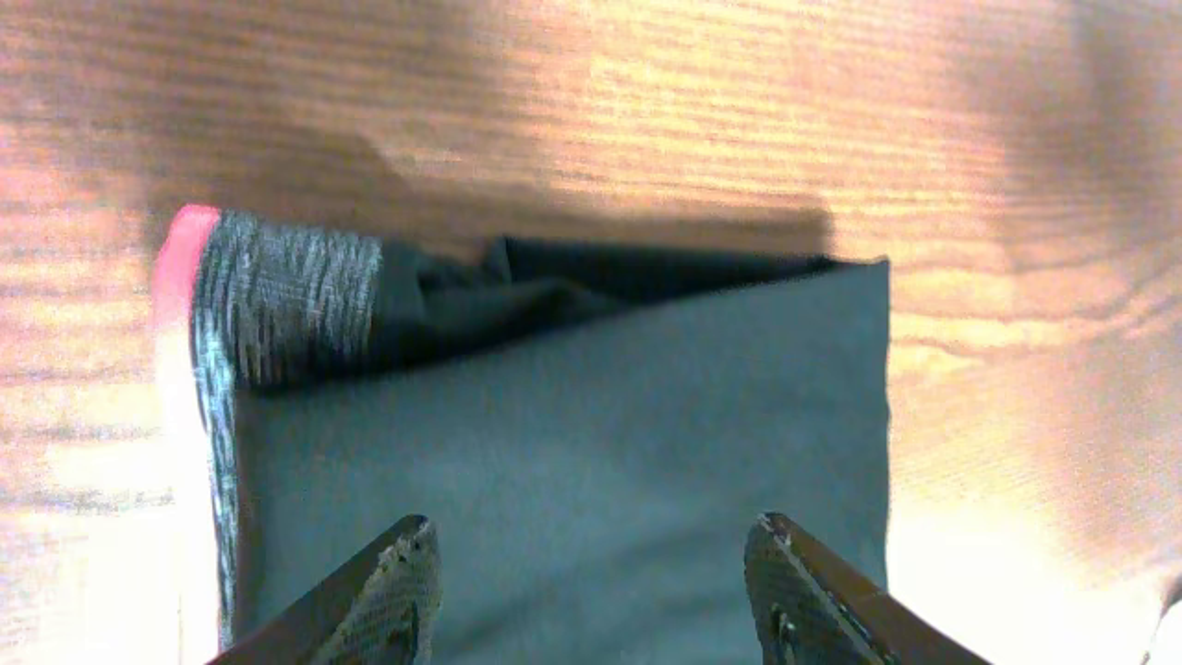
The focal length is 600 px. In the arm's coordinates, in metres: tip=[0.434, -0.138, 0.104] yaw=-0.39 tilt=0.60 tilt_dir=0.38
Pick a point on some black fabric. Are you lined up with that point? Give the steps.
Black fabric: pixel (621, 396)
Going straight down, the gripper lands at: (447, 426)
Error right in the picture ≈ 0.060 m
Error up in the picture ≈ 0.006 m
Picture right, in the arm's axes = (cos(yaw), sin(yaw)) = (cos(-0.39), sin(-0.39)) = (0.925, -0.380)
Picture up, in the arm's axes = (-sin(yaw), cos(yaw)) = (0.380, 0.925)
Move = error right * picture right + error up * picture up = 0.060 * (0.925, -0.380) + 0.006 * (0.380, 0.925) = (0.058, -0.017) m
Goal = tip + move = (0.434, -0.138) + (0.058, -0.017) = (0.492, -0.155) m
Distance to move = sqrt(0.058^2 + (-0.017)^2) = 0.060 m
Lined up (within 0.02 m)? 0.060 >= 0.02, so no
